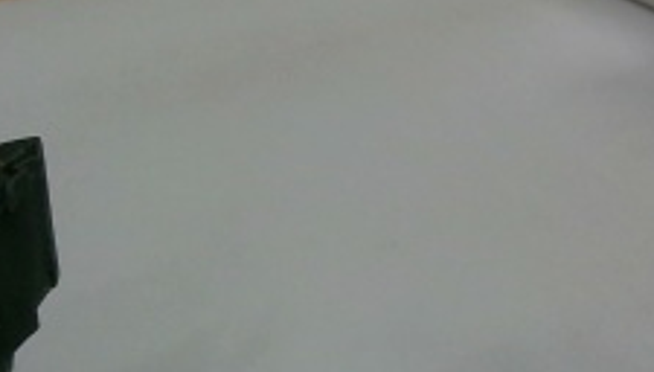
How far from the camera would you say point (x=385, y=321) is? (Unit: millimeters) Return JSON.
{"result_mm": 221}
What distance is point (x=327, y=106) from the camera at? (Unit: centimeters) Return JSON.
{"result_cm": 31.6}
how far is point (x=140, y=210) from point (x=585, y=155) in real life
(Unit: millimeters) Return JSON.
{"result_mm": 204}
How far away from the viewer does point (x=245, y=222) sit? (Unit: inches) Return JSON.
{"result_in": 9.9}
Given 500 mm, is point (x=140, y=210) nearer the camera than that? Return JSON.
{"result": true}
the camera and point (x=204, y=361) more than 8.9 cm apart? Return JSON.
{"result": true}
